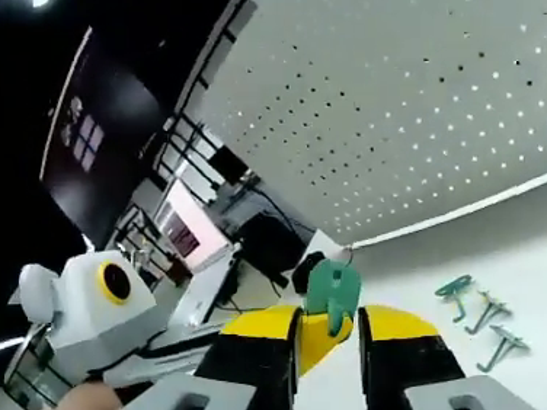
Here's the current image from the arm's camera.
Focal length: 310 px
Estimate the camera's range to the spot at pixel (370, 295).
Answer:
42.0 centimeters
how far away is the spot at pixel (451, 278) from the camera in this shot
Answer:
30.7 centimeters
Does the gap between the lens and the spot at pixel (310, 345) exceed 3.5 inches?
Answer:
yes
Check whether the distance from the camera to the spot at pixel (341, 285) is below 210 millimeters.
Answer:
yes
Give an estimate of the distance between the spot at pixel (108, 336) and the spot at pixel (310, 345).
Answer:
10.7 centimeters
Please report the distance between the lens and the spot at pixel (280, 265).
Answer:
276.8 centimeters
